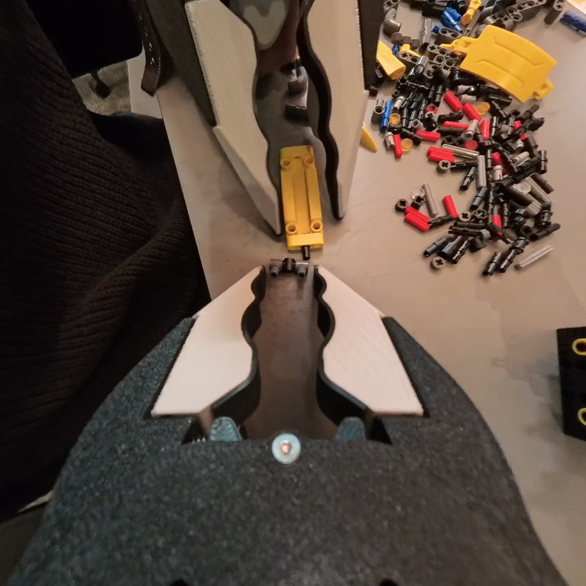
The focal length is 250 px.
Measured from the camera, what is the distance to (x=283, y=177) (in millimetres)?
164

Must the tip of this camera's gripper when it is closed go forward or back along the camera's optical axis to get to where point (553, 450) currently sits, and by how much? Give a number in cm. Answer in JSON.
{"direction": "back", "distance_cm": 2.4}

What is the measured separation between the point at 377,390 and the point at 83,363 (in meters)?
0.179

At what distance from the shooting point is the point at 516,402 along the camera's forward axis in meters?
0.135

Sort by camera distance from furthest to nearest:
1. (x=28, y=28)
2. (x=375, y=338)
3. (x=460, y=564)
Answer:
1. (x=28, y=28)
2. (x=375, y=338)
3. (x=460, y=564)

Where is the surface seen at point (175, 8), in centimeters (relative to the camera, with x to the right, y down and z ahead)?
(-4.6, -11.2, 9.6)

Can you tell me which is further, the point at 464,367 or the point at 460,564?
the point at 464,367

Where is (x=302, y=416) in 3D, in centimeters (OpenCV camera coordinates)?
(0.5, 6.9, 13.8)

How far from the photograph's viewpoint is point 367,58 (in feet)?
0.381

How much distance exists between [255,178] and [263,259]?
4.9 cm

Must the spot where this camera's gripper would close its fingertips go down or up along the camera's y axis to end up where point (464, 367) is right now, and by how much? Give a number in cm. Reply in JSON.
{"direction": "down", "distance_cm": 5.7}

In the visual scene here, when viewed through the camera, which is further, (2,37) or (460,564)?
(2,37)

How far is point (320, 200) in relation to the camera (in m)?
0.168

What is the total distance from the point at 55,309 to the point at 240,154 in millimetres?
143

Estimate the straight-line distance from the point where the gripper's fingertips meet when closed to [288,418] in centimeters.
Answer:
8.6

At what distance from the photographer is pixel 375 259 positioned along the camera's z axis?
0.157 meters

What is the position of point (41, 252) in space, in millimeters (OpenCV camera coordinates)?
(-149, -24, 145)

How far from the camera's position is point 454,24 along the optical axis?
0.188 metres

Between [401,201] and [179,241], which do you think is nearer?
[401,201]

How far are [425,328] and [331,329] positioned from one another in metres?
0.082

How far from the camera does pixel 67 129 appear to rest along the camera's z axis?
0.164 m

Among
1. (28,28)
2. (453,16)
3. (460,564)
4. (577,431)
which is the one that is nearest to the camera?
(460,564)

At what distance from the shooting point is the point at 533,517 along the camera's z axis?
123 millimetres

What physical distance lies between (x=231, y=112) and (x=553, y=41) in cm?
26.1

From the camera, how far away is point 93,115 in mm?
260

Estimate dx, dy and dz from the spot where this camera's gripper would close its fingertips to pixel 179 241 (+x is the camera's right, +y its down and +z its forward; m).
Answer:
(-0.092, -0.027, 0.047)

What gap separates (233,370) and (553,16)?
0.337 metres
